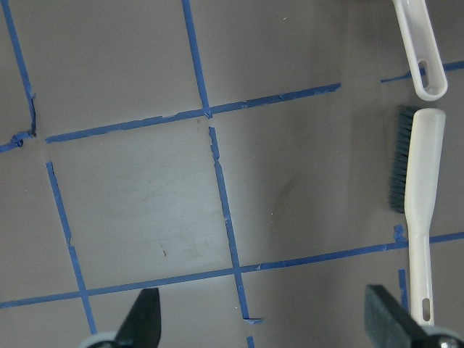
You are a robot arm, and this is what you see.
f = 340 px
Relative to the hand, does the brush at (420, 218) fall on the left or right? right
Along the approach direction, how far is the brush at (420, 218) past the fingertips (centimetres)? 26.5
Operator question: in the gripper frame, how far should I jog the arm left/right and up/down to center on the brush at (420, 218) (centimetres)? right 22.1 and down 2.7
